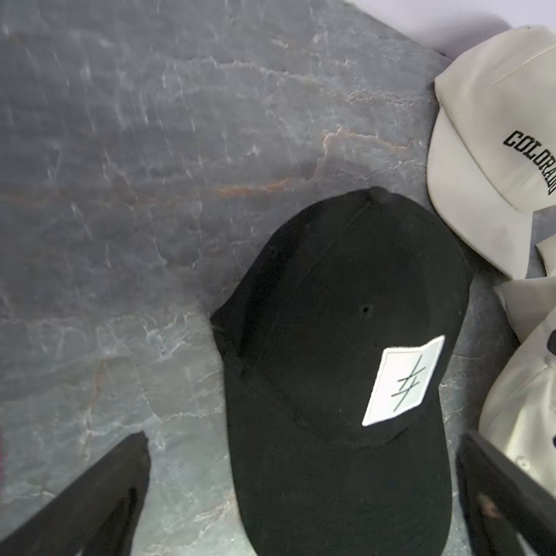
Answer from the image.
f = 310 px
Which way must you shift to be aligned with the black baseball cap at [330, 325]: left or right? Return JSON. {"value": "right"}
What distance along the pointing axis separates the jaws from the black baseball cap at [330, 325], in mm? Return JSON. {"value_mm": 68}
